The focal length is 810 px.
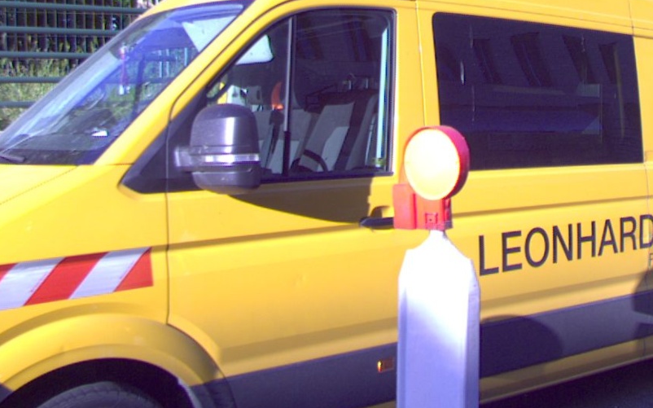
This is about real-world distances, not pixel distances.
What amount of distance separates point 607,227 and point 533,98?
0.80 metres

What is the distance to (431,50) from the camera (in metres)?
3.58

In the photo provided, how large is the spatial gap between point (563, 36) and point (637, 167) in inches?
32.4

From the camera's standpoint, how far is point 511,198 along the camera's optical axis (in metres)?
3.81

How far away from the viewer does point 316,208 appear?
3.20 metres

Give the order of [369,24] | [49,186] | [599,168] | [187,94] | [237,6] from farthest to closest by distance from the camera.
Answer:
1. [599,168]
2. [369,24]
3. [237,6]
4. [187,94]
5. [49,186]

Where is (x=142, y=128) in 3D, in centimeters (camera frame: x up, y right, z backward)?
(26, -64, -291)

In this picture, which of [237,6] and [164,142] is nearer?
[164,142]

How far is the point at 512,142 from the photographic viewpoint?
3.88 m

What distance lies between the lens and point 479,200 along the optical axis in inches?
145

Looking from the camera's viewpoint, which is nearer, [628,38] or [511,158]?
[511,158]

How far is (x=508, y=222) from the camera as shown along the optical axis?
3.80 m

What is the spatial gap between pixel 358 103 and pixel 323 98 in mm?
644

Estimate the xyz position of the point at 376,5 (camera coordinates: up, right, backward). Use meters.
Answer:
(0.84, 0.22, -3.49)

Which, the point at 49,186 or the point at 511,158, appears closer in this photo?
the point at 49,186

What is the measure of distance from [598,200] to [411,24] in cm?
144

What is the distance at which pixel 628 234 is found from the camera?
422 centimetres

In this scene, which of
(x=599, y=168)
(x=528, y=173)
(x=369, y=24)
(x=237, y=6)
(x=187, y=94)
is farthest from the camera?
(x=599, y=168)

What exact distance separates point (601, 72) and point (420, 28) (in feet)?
4.37

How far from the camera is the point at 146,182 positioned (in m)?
2.88

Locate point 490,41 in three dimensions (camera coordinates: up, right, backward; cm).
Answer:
(82, 87, -416)

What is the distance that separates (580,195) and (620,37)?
3.04 feet

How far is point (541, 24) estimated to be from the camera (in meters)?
3.98
